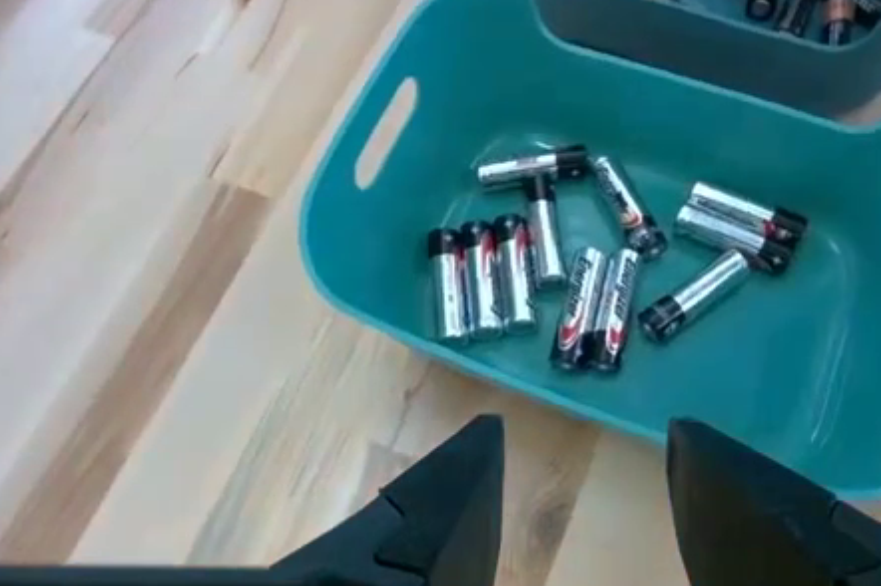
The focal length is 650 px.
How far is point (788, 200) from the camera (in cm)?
27.2
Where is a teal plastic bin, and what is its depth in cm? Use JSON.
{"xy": [792, 369], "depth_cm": 25.8}
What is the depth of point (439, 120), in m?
0.261
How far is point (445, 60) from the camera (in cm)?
24.6
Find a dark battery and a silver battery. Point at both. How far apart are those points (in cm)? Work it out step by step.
Dark battery: pixel (606, 341), depth ≈ 25.3 cm
Silver battery: pixel (477, 234), depth ≈ 27.0 cm
Difference in the image plane ≈ 6.9 cm
Depth difference = 27.0 − 25.3 = 1.7 cm
Straight-line distance = √(difference in the image plane² + depth difference²) = √(6.9² + 1.7²) = 7.1 cm
